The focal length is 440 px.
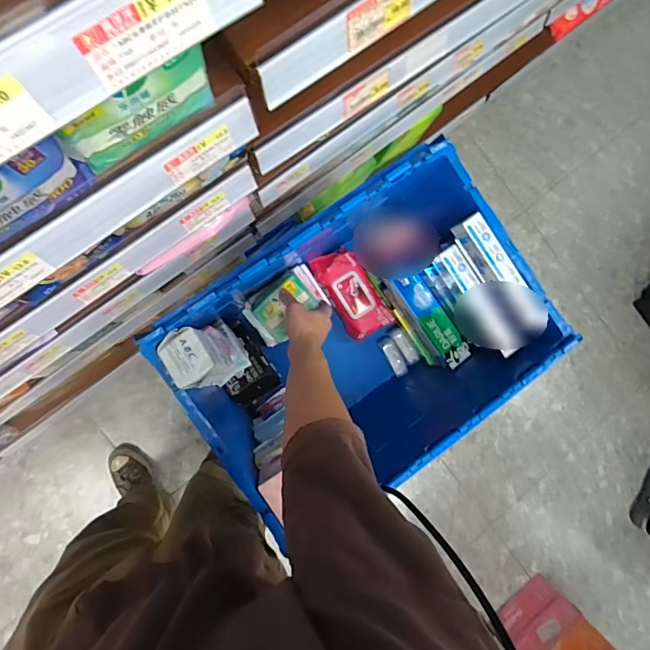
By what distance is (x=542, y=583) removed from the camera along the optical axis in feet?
5.659

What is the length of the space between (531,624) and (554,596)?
0.126m

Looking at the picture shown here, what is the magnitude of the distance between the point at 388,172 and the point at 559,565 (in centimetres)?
182.2

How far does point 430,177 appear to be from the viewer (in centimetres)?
81.1

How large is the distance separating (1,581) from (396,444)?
1405mm

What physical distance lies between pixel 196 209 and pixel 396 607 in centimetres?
44.7

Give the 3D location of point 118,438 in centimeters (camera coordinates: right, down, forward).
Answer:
(-69.1, 37.5, 149.5)

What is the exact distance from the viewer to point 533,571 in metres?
1.780

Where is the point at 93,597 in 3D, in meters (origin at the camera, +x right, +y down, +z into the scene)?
(-0.264, 0.309, 0.521)

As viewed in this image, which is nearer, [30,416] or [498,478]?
[30,416]

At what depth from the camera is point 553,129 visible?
168.7 centimetres

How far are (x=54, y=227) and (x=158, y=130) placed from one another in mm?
111

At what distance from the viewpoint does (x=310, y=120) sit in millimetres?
519

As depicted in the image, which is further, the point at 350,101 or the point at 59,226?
the point at 350,101

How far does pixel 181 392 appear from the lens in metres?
0.674

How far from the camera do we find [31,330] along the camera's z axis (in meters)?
0.515

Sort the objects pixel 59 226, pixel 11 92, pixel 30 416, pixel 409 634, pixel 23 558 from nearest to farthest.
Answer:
pixel 11 92
pixel 409 634
pixel 59 226
pixel 30 416
pixel 23 558

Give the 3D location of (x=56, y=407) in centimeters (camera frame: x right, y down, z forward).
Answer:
(-78.7, 24.0, 130.3)

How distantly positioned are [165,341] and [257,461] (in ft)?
0.897

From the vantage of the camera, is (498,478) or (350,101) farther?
(498,478)

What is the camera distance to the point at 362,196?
70.1cm

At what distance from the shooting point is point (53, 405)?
50.69 inches

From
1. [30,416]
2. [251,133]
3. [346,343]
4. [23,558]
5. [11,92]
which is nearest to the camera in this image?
[11,92]
